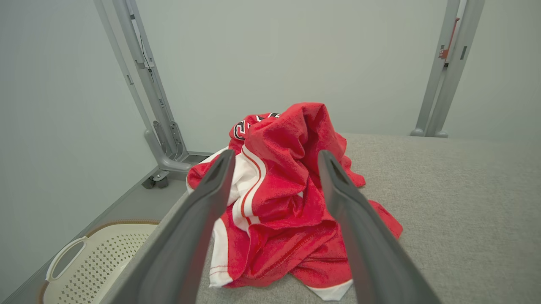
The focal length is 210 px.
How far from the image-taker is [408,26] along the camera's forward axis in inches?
22.01

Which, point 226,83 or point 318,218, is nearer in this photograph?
point 318,218

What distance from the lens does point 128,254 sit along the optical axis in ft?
2.054

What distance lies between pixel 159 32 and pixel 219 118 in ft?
1.271

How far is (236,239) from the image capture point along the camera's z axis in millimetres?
211

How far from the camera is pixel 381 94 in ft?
2.204

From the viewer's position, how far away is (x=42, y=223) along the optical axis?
52.8 centimetres

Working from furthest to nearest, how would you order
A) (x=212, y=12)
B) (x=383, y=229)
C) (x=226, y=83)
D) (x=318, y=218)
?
1. (x=226, y=83)
2. (x=212, y=12)
3. (x=318, y=218)
4. (x=383, y=229)

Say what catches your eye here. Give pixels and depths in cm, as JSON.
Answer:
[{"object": "garment", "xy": [283, 198], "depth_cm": 22.7}]

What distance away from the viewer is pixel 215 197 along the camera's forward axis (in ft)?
0.256

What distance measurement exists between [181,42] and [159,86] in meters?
0.225

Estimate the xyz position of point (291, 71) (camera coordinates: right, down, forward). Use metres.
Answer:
(0.074, -0.254, 0.707)

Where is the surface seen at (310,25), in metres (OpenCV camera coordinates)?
(0.122, -0.366, 0.621)

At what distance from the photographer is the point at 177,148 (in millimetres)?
1012

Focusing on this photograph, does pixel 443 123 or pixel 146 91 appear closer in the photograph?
pixel 443 123

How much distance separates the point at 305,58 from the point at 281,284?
0.643 metres

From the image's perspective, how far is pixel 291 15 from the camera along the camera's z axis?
2.034ft

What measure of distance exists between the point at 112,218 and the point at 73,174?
11.30 inches
